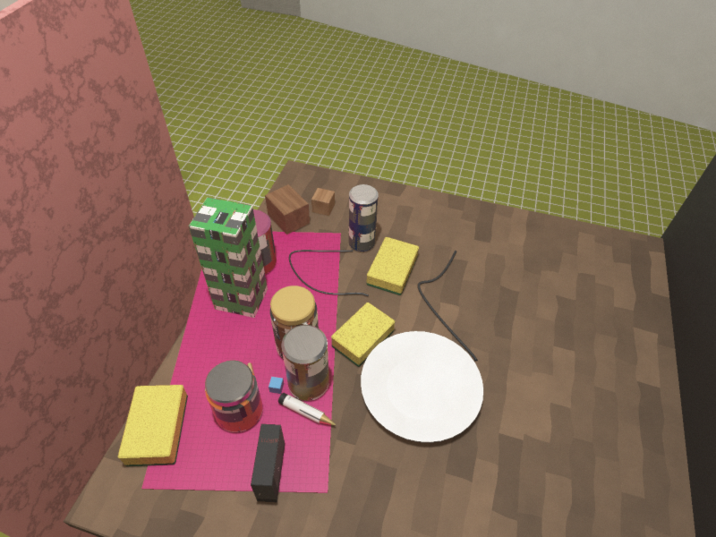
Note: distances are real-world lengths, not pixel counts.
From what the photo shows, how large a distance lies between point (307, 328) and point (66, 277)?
0.60 meters

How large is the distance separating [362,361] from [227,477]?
0.27 meters

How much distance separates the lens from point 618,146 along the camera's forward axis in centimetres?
260.3

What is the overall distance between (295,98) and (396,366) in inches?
89.49

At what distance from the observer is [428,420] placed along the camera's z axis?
80.9 cm

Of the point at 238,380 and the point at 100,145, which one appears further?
the point at 100,145

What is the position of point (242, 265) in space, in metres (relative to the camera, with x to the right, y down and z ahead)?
(-0.180, -0.005, 0.822)

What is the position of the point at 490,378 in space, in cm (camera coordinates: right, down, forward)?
(21.8, 18.0, 86.4)

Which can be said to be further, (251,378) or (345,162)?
(345,162)

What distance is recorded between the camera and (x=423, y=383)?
0.85 m

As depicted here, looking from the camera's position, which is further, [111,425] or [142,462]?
[111,425]

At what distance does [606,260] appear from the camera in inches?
40.83

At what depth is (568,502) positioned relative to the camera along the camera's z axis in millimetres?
739

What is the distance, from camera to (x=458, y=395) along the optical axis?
0.83 metres

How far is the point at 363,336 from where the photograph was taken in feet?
2.85

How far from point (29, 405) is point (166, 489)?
495 mm

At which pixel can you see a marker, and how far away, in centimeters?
[304, 409], 80.1 centimeters

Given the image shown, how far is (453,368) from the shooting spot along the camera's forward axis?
2.837 ft

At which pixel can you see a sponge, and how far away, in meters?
[362, 334], 0.874 meters
